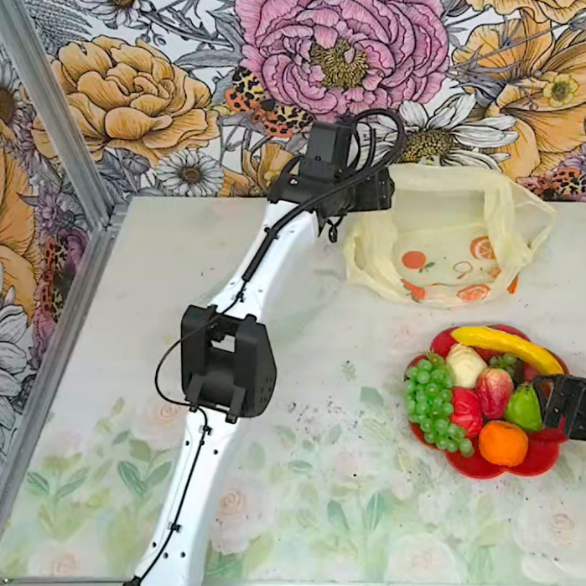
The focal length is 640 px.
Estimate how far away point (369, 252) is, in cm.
107.8
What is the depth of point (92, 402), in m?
0.973
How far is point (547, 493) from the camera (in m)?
0.889
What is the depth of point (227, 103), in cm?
109.7
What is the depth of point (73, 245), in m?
1.186
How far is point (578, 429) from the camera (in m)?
0.725
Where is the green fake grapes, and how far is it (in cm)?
(429, 383), 89.0 cm
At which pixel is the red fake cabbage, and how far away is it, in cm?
(467, 412), 89.4 cm
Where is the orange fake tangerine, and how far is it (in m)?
(501, 442), 0.876 m
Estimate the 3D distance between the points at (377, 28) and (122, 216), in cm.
61.8
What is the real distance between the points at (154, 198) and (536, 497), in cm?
88.7
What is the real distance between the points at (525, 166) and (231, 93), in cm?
54.7
